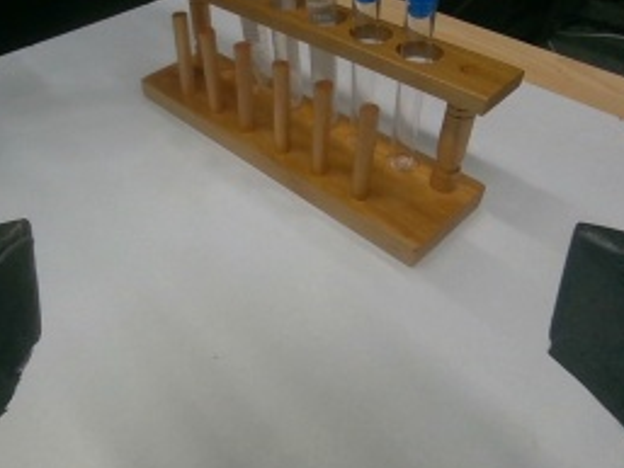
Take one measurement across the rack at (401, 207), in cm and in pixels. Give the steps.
True size: about 10.3 cm
Edge pixels: (284, 186), (346, 12)
Size in pixels = sqrt((346 - 284)^2 + (186 - 12)^2) = 185 px
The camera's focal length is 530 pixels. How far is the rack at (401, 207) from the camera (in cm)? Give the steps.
Distance = focal length * true size / size in pixels = 530 * 10.3 / 185 = 29.5 cm
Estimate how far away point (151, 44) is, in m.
0.467
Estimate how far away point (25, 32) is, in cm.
53.1
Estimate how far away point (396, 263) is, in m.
0.274
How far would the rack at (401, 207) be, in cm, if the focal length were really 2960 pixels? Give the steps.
Distance = focal length * true size / size in pixels = 2960 * 10.3 / 185 = 164.8 cm
